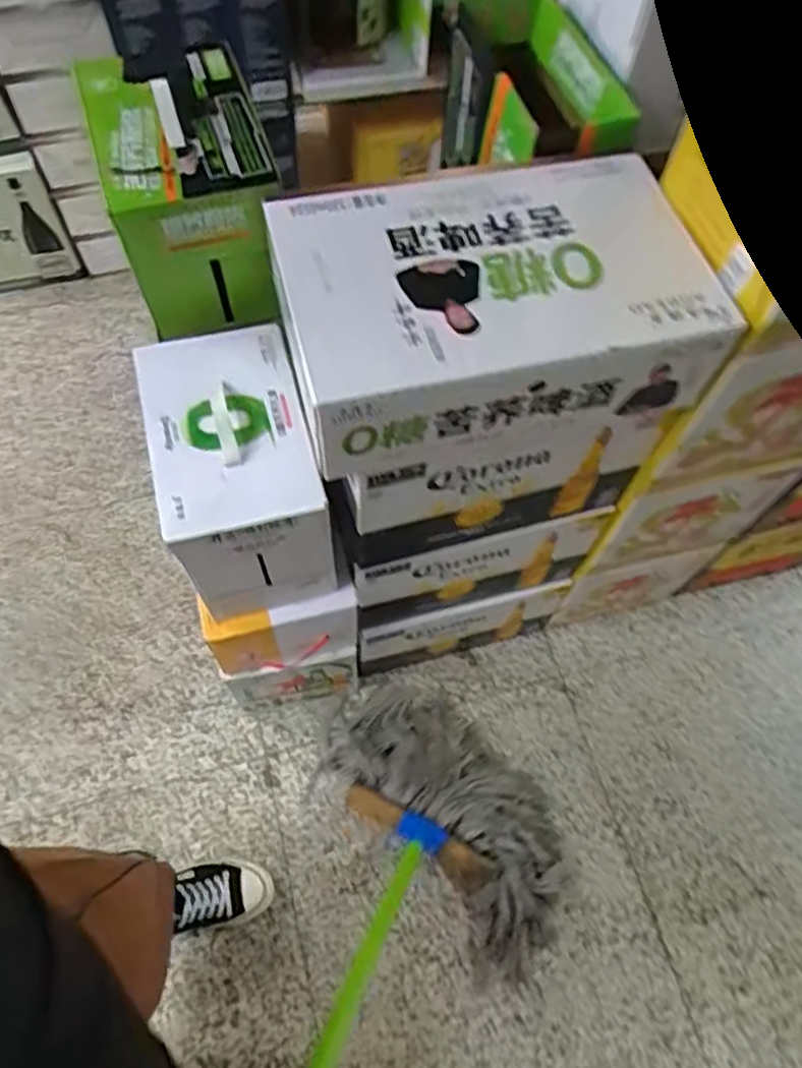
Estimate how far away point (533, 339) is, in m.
0.66
